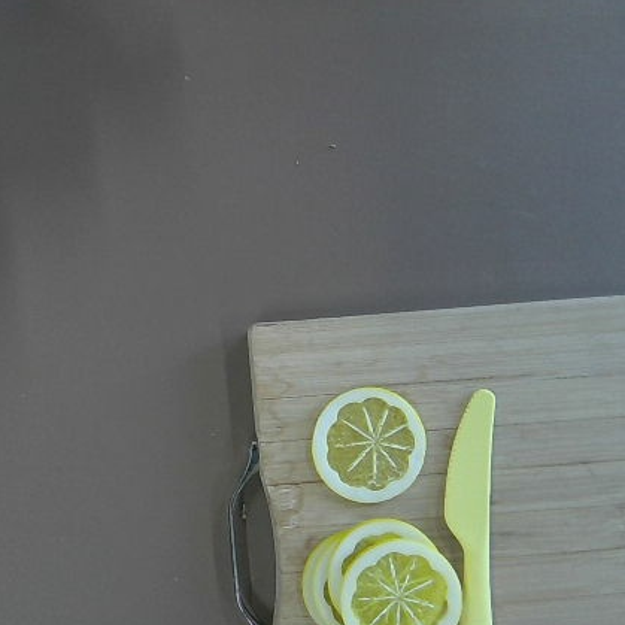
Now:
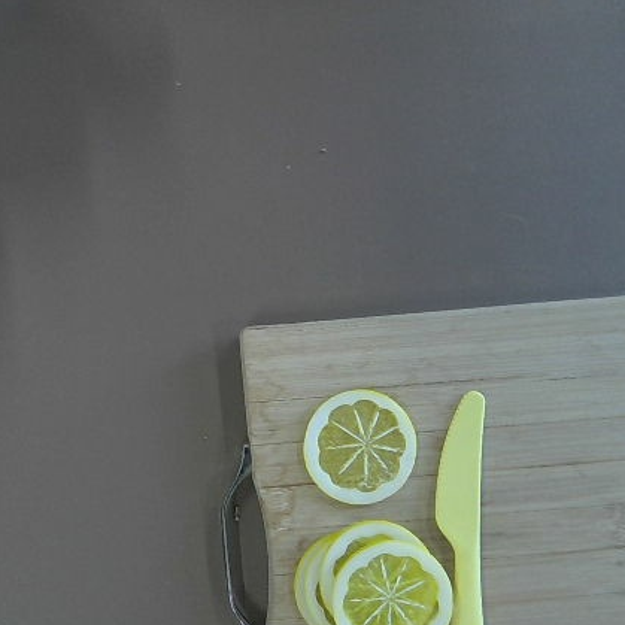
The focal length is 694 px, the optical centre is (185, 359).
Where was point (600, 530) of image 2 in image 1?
[610, 529]
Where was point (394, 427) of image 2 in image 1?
[403, 425]
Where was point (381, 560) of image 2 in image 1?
[389, 558]
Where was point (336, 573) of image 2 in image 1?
[344, 571]
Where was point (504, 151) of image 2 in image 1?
[516, 147]
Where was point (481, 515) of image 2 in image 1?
[490, 514]
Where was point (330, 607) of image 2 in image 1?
[338, 606]
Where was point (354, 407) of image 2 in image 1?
[363, 405]
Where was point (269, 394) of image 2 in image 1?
[277, 391]
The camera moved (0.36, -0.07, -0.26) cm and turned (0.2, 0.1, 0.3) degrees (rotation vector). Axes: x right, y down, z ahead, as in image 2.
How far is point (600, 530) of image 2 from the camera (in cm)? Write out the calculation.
In image 1: (610, 529)
Lens distortion: small
Corrected for the turn = (610, 529) rotated by (-0.2, -0.1, -0.3) degrees = (610, 529)
Shift in x = 610 - 600 = 10 px
Pixels from centre = 610 - 185 = 425 px
Depth = (focal length * move right - pixels from centre * move ahead) / shift = (694 * 0.36 - 425 * (-0.26)) / 10 = (249.84 - (-110.5)) / 10 = 360.34 / 10 = 36.0 cm
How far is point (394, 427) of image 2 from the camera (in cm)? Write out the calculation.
In image 1: (403, 425)
Lens distortion: small
Corrected for the turn = (403, 425) rotated by (-0.2, -0.1, -0.3) degrees = (402, 426)
Shift in x = 402 - 394 = 8 px, too small to triangulate
Depth ≈ 35.3 cm
